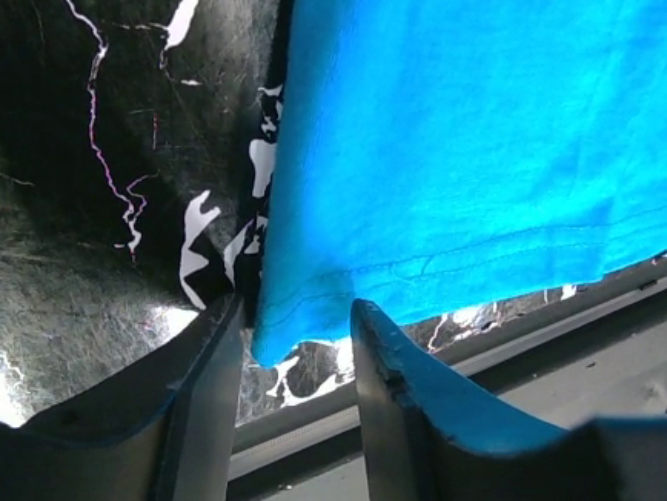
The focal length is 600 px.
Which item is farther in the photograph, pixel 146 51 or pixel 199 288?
pixel 199 288

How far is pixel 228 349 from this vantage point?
12.4cm

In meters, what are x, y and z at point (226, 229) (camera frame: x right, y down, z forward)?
(-0.025, -0.005, 0.136)

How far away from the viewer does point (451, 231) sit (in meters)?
0.169

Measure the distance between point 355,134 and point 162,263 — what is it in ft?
0.171

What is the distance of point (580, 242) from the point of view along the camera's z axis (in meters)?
0.196

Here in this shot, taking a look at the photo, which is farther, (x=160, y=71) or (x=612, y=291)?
(x=612, y=291)

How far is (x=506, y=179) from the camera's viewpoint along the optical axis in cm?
16.7

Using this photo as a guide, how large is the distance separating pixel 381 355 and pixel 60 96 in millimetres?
73

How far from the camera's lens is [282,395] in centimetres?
18.1

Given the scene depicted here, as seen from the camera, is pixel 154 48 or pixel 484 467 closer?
pixel 484 467

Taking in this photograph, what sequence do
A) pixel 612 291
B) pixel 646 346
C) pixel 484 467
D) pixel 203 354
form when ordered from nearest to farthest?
pixel 484 467
pixel 203 354
pixel 612 291
pixel 646 346

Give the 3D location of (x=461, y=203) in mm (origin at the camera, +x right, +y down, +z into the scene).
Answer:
(35, -13, 165)

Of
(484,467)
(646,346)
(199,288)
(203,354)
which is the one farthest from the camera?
(646,346)

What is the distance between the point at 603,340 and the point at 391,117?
184 mm

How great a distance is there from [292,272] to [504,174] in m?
0.066

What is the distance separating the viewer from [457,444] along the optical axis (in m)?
0.062

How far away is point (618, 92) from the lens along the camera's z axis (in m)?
0.172

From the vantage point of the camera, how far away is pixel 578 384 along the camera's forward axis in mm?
278

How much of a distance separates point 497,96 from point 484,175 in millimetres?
22

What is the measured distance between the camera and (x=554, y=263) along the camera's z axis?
0.195 m

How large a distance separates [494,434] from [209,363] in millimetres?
50

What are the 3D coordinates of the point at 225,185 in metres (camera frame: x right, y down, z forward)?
(-0.024, -0.014, 0.129)
